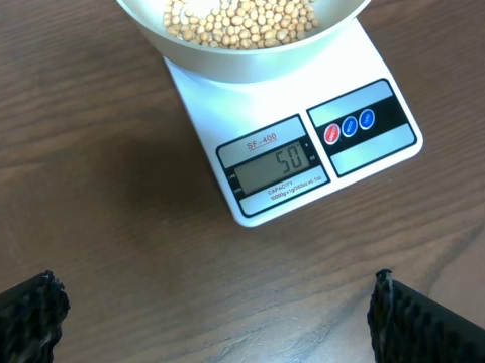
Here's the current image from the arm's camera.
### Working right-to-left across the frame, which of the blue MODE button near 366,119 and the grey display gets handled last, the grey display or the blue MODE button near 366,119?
the grey display

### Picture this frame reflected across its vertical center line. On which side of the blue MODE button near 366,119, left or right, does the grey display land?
right

